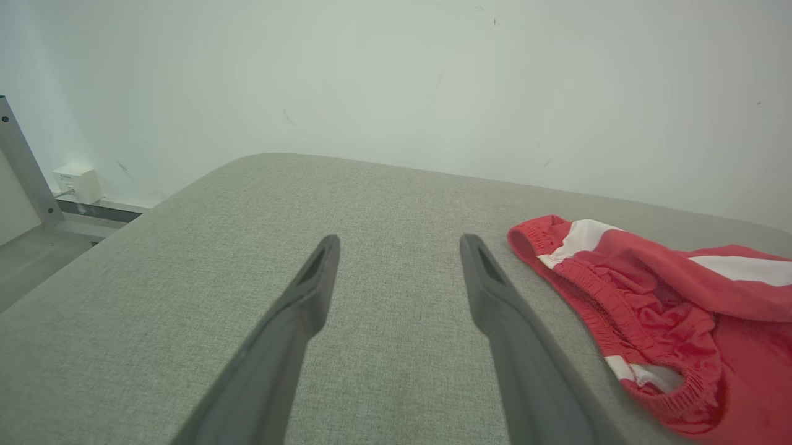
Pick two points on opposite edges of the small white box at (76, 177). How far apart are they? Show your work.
Physical size: about 11.8 cm
Edges: (70, 164), (88, 203)
Apparent size = sqrt((88 - 70)^2 + (203 - 164)^2) = 43 px
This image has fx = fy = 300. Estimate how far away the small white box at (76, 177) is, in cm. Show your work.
Depth = focal length * physical size / apparent size = 300 * 11.8 / 43 = 82.3 cm
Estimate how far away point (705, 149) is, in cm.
60.5
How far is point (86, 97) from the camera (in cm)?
67.5
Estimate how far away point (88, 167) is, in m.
0.774
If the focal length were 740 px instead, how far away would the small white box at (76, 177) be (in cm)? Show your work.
Depth = focal length * physical size / apparent size = 740 * 11.8 / 43 = 203.1 cm
